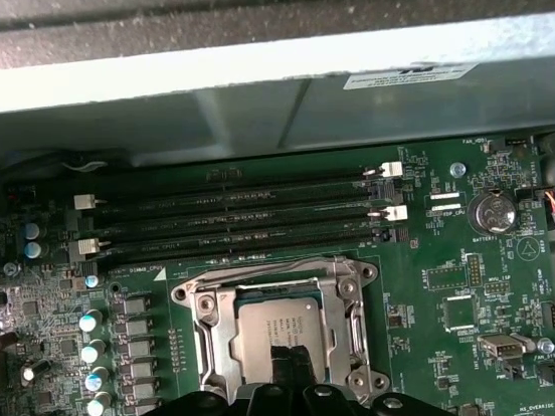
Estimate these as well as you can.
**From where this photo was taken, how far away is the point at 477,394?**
8.1 inches

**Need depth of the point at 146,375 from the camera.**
7.4 inches

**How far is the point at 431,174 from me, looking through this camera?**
8.1 inches

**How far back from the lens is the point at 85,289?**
7.6 inches

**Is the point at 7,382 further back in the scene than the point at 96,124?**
yes

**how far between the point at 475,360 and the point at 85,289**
7.9 inches

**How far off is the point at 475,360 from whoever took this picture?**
8.1 inches

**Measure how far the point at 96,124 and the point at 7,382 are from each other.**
6.0 inches

